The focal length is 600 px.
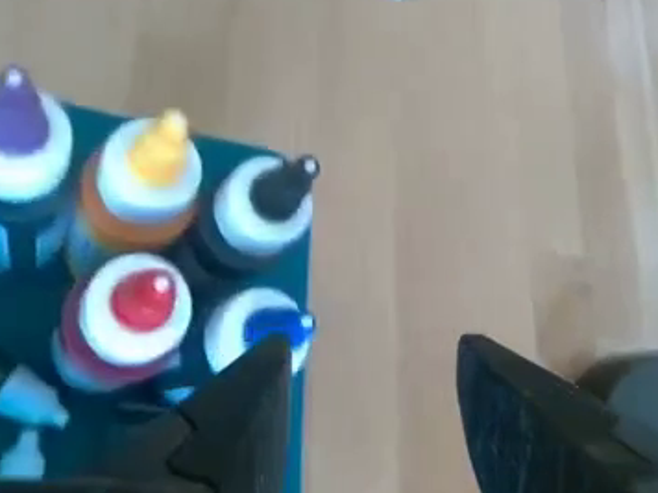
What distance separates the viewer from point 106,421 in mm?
216

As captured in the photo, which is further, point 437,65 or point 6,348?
point 437,65

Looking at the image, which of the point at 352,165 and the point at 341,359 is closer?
the point at 341,359

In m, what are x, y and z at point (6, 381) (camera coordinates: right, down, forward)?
(-0.112, 0.047, 0.199)

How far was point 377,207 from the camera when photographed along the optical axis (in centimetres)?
31.8

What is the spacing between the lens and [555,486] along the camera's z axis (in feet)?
0.23

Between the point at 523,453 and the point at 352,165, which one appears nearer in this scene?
the point at 523,453

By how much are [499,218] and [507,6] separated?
0.16m

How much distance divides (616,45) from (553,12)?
6.6cm

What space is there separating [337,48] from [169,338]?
0.23m

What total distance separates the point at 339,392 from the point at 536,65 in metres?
0.28

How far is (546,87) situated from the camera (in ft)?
1.36

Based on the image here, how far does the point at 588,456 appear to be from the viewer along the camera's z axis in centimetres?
6.4

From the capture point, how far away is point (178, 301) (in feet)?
0.50

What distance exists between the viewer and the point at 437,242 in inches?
12.86

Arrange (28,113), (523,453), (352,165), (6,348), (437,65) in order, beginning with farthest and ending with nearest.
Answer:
(437,65) > (352,165) > (6,348) > (28,113) > (523,453)

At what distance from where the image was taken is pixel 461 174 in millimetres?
352

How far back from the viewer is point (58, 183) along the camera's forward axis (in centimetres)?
16.6

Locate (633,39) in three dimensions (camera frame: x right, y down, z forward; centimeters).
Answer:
(24.1, -16.4, 48.3)

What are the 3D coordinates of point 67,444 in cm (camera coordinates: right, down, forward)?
(-9.5, 7.2, 21.0)

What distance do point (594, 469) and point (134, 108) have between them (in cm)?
25.4

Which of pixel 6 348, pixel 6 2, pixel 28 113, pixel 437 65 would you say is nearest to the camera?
pixel 28 113

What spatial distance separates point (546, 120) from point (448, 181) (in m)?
0.11
